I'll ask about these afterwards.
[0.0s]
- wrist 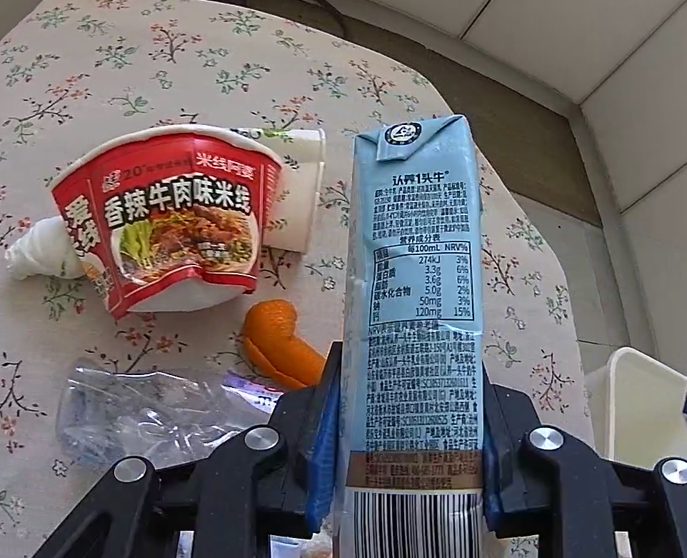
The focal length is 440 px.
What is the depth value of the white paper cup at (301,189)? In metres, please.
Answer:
0.284 meters.
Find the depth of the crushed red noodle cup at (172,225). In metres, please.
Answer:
0.213 meters.
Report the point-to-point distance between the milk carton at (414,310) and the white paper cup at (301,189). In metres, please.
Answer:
0.205 meters.
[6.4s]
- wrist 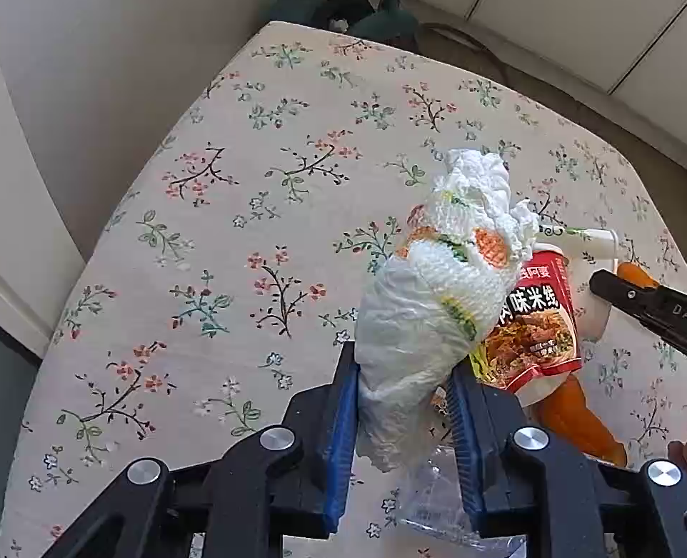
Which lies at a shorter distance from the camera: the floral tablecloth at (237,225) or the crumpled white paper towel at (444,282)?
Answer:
The crumpled white paper towel.
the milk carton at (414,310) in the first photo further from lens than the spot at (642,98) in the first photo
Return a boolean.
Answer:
False
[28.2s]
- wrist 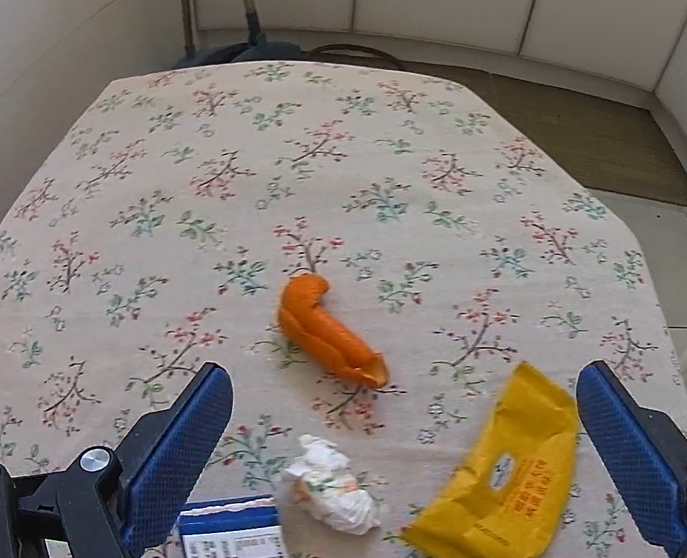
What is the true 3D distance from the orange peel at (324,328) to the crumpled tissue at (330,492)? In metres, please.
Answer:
0.097 meters.
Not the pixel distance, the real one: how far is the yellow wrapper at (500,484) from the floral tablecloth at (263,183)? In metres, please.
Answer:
0.287 meters.
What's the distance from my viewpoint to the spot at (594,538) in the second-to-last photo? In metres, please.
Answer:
0.048 meters.
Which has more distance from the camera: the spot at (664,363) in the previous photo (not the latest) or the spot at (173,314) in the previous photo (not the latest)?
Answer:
The spot at (664,363) in the previous photo (not the latest).
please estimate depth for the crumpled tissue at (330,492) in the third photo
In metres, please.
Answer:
0.209 meters.
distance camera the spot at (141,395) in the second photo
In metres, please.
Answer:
0.233 meters.
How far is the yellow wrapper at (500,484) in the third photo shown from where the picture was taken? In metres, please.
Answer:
0.216 meters.
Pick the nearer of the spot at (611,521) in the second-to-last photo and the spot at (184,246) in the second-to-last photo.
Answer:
The spot at (611,521) in the second-to-last photo.
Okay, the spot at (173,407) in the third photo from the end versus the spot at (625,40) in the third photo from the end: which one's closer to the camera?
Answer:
The spot at (173,407) in the third photo from the end.
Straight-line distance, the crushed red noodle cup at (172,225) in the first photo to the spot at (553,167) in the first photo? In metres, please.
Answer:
0.984 meters.
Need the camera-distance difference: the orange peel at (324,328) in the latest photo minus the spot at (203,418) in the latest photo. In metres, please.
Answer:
0.165 meters.
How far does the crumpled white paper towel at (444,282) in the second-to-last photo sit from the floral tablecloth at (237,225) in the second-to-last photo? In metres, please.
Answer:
0.218 meters.
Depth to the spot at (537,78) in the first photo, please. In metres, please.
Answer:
0.981 meters.
